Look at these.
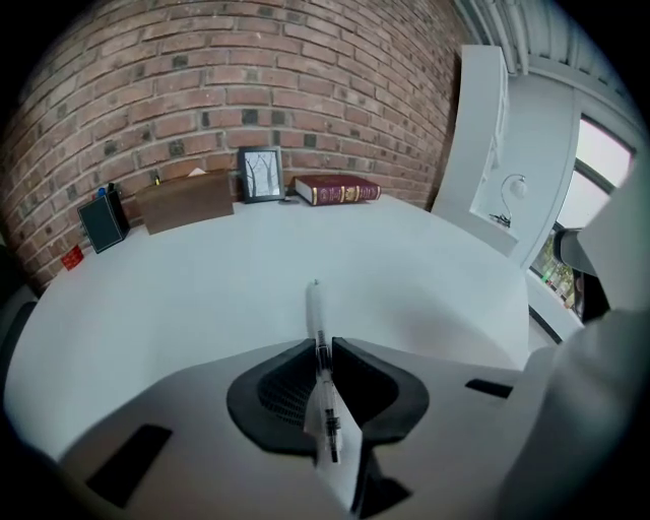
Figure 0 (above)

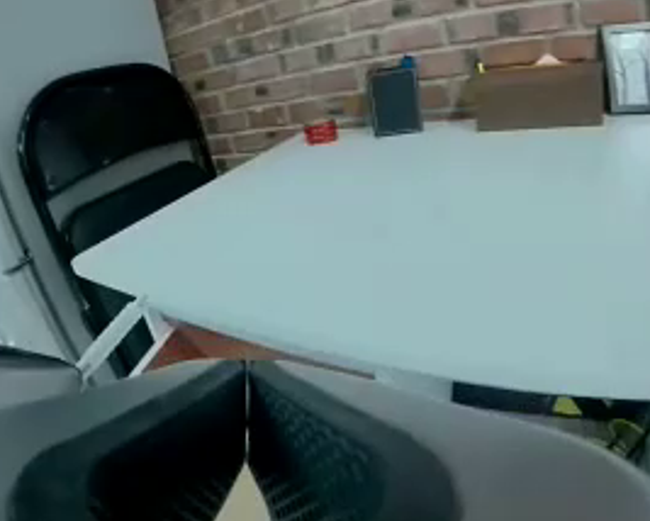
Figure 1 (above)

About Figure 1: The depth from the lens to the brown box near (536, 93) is 51.4 cm.
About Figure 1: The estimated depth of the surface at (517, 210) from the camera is 34.3 cm.
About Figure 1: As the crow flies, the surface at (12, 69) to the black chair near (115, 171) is 28.7 cm.
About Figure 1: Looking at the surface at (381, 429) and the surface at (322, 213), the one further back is the surface at (322, 213).
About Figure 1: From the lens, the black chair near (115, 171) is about 66.2 cm away.
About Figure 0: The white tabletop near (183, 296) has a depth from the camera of 13.6 cm.
